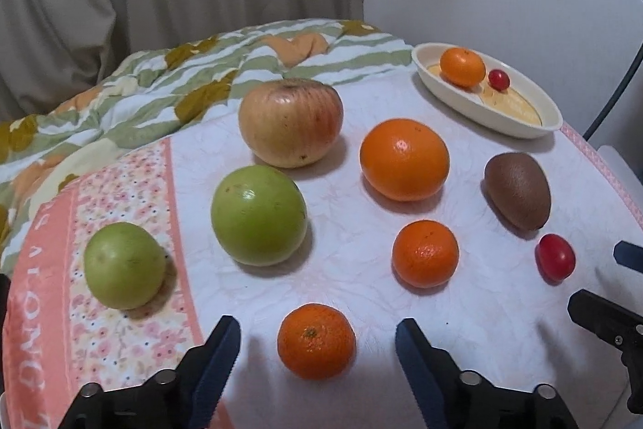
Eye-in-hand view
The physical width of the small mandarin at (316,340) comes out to 35mm.
